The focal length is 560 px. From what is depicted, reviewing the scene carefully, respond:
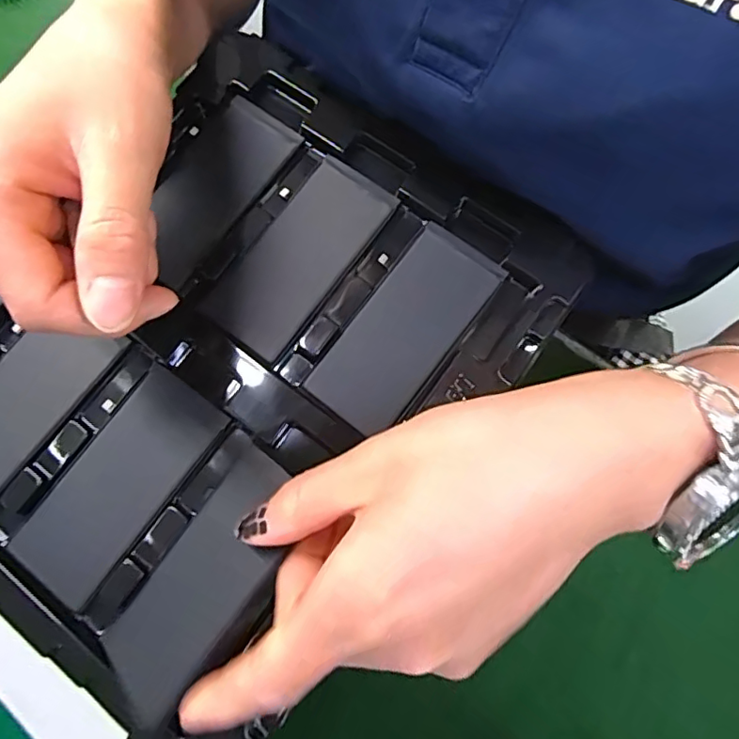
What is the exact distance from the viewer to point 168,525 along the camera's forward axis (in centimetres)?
23.3

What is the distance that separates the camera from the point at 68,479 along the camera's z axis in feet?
0.760

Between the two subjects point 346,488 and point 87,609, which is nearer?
point 346,488

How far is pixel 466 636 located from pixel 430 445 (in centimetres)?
5.5

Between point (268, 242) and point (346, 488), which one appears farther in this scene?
point (268, 242)

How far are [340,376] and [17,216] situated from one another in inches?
5.58

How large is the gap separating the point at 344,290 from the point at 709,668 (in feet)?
0.842

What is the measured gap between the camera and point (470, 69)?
0.614ft

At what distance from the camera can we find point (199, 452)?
239 millimetres

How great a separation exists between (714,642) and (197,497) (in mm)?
264

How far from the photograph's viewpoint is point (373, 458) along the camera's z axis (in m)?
0.186

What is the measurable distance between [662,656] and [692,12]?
287 mm

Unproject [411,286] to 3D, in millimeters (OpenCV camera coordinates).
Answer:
(18, -39, 259)

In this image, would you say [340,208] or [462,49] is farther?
[340,208]

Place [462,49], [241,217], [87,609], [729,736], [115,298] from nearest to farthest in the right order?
[115,298] → [462,49] → [87,609] → [241,217] → [729,736]

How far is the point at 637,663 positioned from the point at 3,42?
0.555m

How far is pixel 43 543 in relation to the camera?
0.227 meters

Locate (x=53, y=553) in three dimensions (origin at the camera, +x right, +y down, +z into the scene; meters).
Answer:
(-0.133, 0.077, 0.226)

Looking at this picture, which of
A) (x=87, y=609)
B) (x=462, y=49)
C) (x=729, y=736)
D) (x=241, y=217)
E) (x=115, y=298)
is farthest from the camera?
(x=729, y=736)

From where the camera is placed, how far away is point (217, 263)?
0.250 m

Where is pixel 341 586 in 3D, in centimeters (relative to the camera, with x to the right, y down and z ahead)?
(-0.9, 6.1, 16.3)

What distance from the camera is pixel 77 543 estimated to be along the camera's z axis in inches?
8.93

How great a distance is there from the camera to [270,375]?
0.247 metres
